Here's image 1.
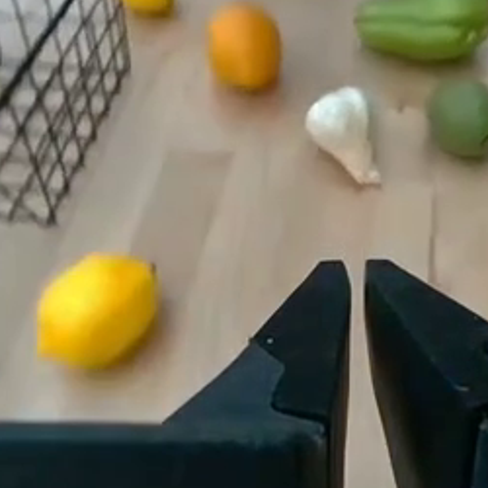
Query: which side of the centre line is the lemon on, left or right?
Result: left
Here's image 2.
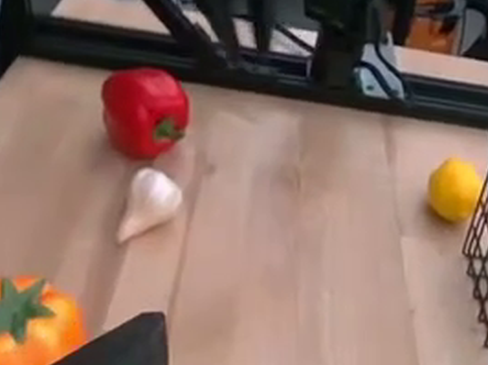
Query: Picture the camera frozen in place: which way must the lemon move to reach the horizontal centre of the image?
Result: left
